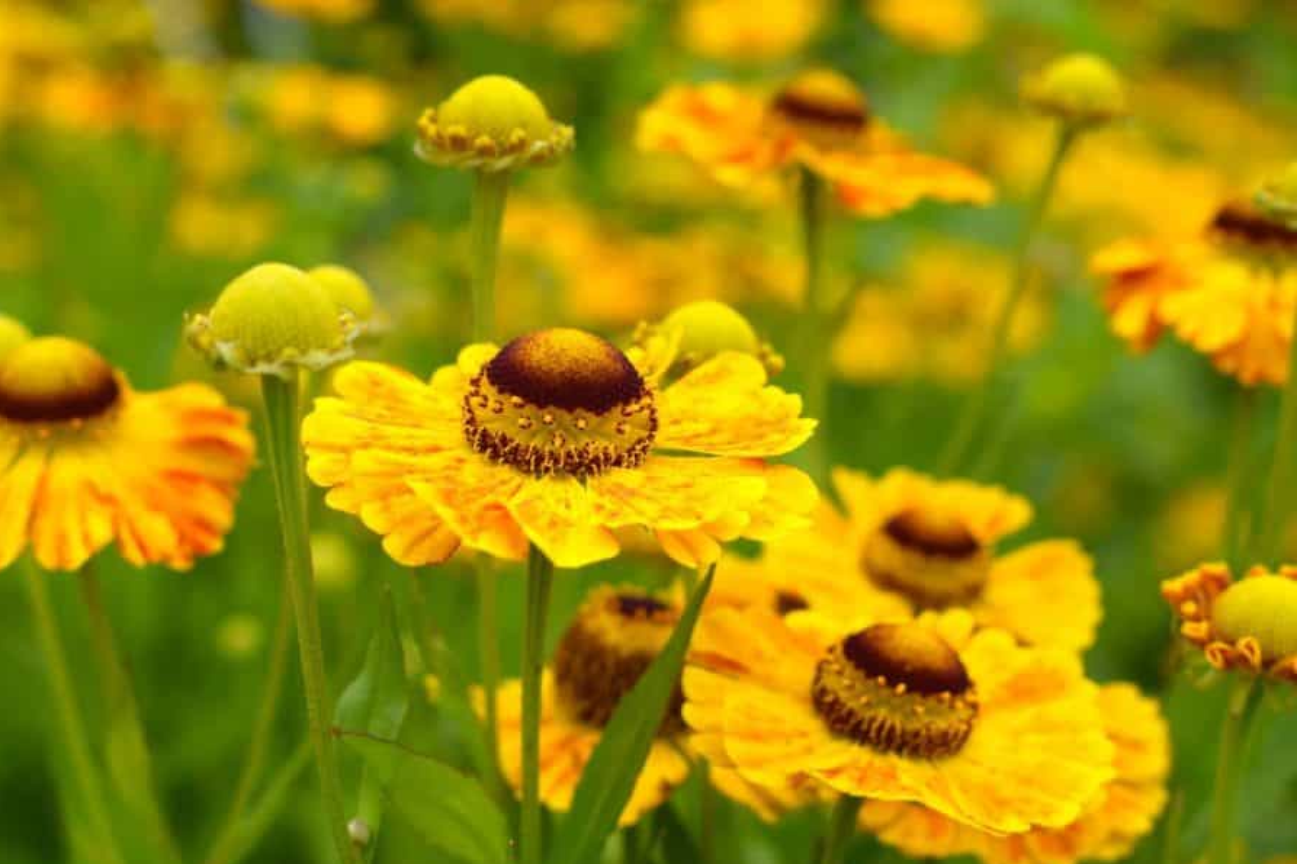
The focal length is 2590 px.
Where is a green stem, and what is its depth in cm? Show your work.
Pixel: (1005, 311)
Endpoints: (949, 475), (1068, 127)
Size in the image = sqrt((1068 - 949)**2 + (475 - 127)**2) = 368 px
Actual size ~ 5.3 cm
Distance from the camera = focal length * actual size / size in the image = 2590 * 5.3 / 368 = 37.3 cm
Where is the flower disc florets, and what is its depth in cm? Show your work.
Pixel: (559, 407)
Endpoints: (464, 400), (655, 413)
Size in the image = sqrt((655 - 464)**2 + (413 - 400)**2) = 191 px
Actual size ~ 2.0 cm
Distance from the camera = focal length * actual size / size in the image = 2590 * 2.0 / 191 = 27.1 cm
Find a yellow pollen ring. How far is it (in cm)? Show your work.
Pixel: (898, 691)
Endpoints: (816, 668), (976, 715)
Size in the image = sqrt((976 - 816)**2 + (715 - 668)**2) = 167 px
Actual size ~ 1.9 cm
Distance from the camera = focal length * actual size / size in the image = 2590 * 1.9 / 167 = 29.5 cm
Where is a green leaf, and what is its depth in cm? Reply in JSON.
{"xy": [616, 767], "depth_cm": 27.0}
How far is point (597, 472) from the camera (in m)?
0.270
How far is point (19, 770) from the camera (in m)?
0.507
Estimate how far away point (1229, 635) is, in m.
0.274
